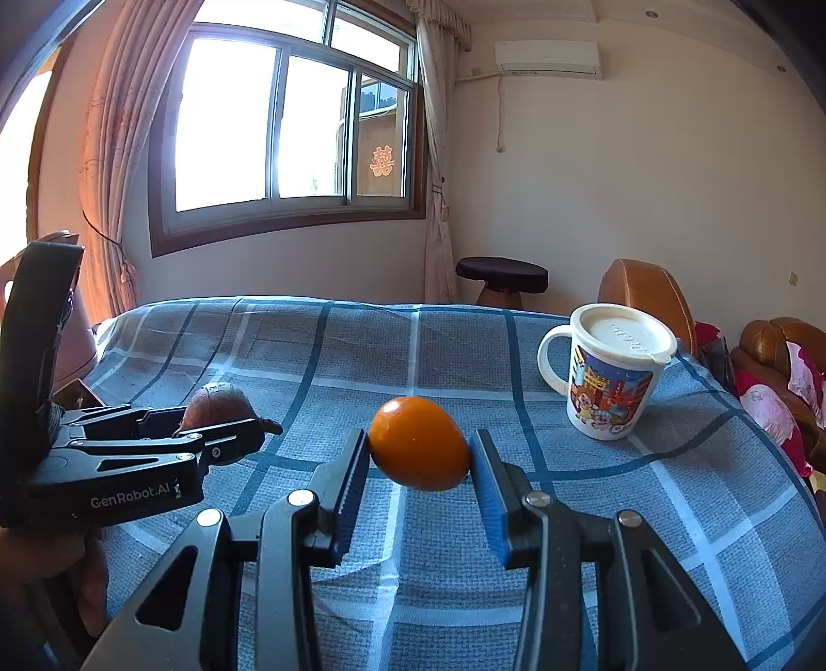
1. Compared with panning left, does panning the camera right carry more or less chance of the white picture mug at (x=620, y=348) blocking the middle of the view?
More.
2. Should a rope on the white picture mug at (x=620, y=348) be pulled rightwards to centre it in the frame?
No.
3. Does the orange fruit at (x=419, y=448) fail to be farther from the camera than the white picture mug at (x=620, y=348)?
Yes.
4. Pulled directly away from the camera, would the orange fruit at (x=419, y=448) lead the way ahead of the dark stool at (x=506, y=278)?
No.
